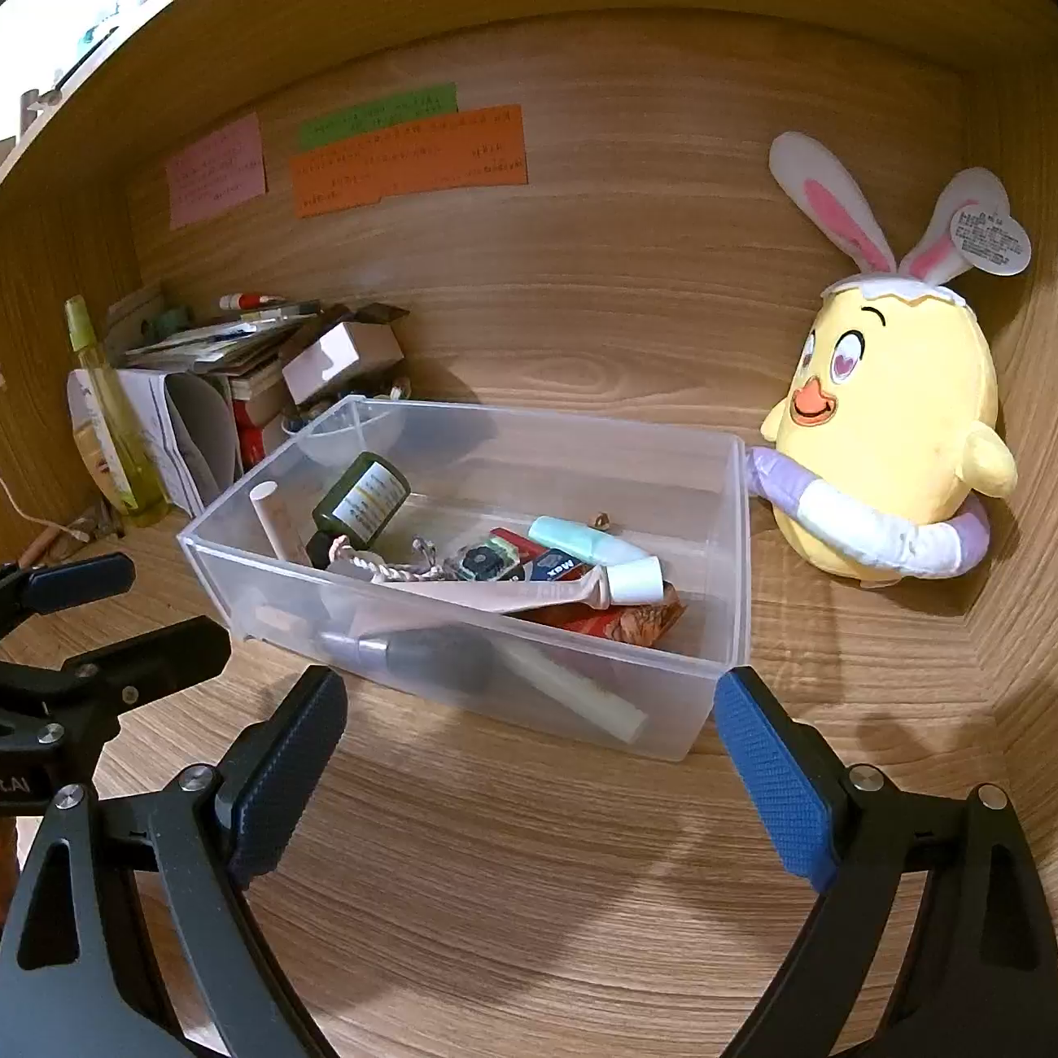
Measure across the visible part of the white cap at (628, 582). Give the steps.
Real span ≈ 2.4 cm
Opposite edges: (607, 585), (662, 578)
Apparent span = √((662 - 607)² + (585 - 578)²) = 55 px
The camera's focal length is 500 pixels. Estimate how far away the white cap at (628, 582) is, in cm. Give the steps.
Distance = focal length · real span / apparent span = 500 · 2.4 / 55 = 21.8 cm
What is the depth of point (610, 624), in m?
0.216
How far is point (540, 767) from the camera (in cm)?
19.6
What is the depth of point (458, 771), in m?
0.196
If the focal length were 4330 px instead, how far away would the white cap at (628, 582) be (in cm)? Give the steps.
Distance = focal length · real span / apparent span = 4330 · 2.4 / 55 = 188.9 cm
